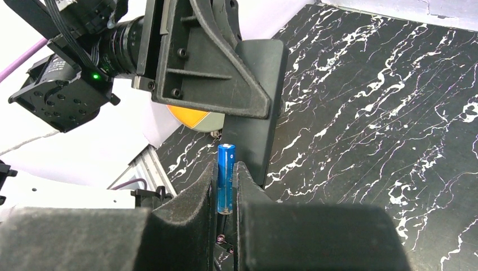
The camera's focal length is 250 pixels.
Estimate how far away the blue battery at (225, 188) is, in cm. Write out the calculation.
True span ≈ 4.0 cm
Edge pixels: (225, 214), (226, 143)
Span in pixels = √((226 - 225)² + (214 - 143)²) = 71 px
Depth = focal length × true span / span in pixels = 250 × 4.0 / 71 = 14.1 cm
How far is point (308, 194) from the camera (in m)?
0.48
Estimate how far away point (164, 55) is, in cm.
17.3
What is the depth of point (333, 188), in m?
0.46
